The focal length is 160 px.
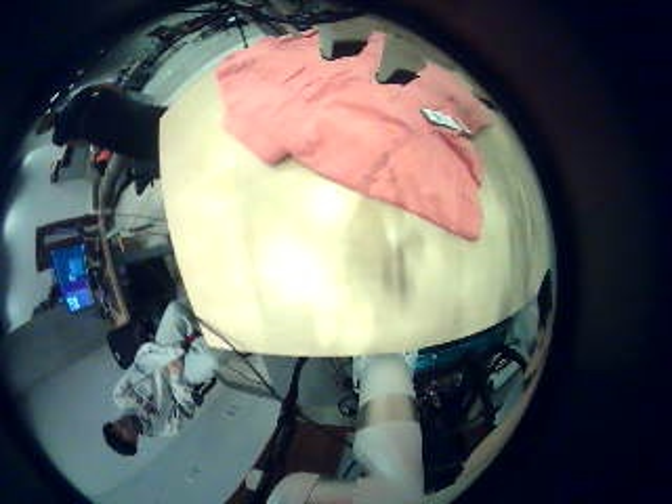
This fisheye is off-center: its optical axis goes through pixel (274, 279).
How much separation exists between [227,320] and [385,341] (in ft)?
1.036

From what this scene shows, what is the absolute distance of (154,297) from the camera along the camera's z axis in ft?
5.357

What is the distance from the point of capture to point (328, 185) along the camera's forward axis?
191mm

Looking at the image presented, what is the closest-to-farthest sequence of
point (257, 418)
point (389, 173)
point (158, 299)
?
point (389, 173) < point (257, 418) < point (158, 299)

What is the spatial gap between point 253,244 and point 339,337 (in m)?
0.215

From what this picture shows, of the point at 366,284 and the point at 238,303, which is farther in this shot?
the point at 238,303

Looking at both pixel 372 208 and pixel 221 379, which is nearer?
pixel 372 208

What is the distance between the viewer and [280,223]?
23.6cm

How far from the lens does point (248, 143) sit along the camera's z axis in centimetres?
19.2

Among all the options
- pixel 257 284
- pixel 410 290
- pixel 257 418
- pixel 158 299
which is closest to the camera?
pixel 410 290

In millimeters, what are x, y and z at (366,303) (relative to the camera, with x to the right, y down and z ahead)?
(137, 36, 212)

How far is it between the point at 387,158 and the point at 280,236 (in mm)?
186

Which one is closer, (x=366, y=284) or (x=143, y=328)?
(x=366, y=284)

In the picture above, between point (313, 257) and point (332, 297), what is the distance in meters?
0.068

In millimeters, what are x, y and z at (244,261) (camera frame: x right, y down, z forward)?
(-55, -33, 282)

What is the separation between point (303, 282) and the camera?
0.246 m

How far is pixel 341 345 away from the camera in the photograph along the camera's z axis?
24.6cm

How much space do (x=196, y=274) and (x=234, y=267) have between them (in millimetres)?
121

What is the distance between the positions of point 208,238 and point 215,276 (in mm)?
81

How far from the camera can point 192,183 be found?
28.8 cm

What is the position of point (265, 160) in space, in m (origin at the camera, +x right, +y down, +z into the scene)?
(-0.013, -0.174, 0.195)

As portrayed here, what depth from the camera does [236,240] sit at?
278 millimetres

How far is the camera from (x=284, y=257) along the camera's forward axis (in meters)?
0.248
